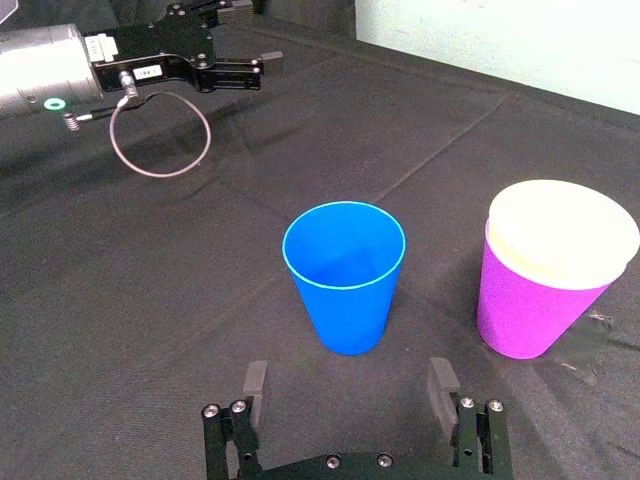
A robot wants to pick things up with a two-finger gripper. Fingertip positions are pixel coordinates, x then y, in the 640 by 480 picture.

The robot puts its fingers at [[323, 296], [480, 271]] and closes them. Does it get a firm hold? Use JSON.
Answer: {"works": false, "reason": "blocked"}

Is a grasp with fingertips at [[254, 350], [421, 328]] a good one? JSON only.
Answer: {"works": false, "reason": "slips"}

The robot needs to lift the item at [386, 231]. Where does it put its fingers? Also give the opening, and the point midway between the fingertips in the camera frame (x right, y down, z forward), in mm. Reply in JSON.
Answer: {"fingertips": [[272, 283], [421, 272]], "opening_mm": 85, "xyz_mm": [13, 18, 224]}

